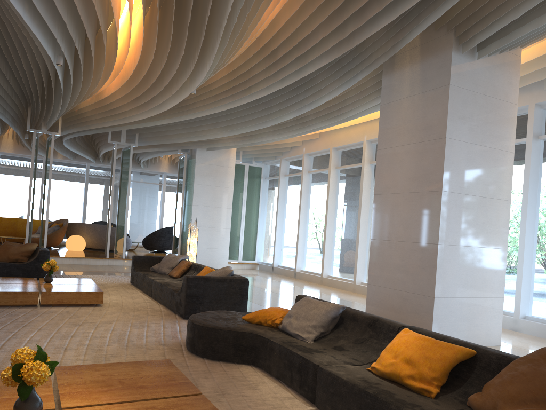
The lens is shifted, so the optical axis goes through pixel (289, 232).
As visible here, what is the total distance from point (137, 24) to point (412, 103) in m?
5.16

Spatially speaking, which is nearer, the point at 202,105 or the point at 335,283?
the point at 202,105

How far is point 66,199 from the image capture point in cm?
1924

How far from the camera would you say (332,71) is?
7.25 m

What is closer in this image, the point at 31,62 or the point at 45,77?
the point at 31,62

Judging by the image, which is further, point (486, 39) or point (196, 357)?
point (486, 39)

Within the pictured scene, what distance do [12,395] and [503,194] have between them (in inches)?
223

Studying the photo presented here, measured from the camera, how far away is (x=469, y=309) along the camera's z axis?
19.1ft

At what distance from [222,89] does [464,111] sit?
465 centimetres

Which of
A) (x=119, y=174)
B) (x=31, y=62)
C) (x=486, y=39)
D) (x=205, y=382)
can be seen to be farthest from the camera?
(x=119, y=174)

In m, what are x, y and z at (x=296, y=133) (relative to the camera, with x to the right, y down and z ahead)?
(0.17, -2.24, 10.67)

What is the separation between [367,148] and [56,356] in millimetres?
8260

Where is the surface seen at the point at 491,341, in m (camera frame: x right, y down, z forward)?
(2.59, 1.40, 6.04)

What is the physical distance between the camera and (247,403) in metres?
3.40

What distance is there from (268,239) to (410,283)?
975 cm

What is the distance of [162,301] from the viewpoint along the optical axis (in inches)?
282

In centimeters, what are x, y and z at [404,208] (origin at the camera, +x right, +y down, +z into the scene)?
(148, -31, 607)

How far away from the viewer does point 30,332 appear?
496cm

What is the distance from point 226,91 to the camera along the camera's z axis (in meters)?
8.70

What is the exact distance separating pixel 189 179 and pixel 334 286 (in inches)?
227

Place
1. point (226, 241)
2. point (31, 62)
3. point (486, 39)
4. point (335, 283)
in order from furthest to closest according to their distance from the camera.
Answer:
1. point (226, 241)
2. point (335, 283)
3. point (31, 62)
4. point (486, 39)

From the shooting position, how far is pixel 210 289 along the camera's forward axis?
6344 mm

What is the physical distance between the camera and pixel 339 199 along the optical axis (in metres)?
12.0
